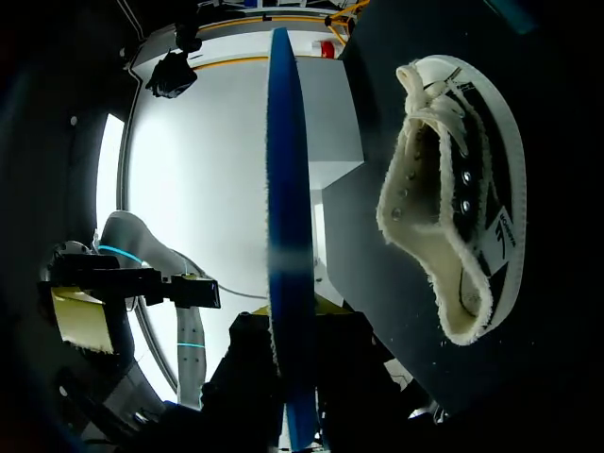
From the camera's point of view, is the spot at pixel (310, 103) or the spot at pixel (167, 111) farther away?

The spot at pixel (167, 111).

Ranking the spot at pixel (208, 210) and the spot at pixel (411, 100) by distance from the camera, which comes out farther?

The spot at pixel (208, 210).

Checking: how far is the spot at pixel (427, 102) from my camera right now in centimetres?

11 centimetres.

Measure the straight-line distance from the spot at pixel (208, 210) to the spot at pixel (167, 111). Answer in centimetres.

111 centimetres.

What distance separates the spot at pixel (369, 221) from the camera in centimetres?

39 centimetres.

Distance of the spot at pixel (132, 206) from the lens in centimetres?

140 centimetres.

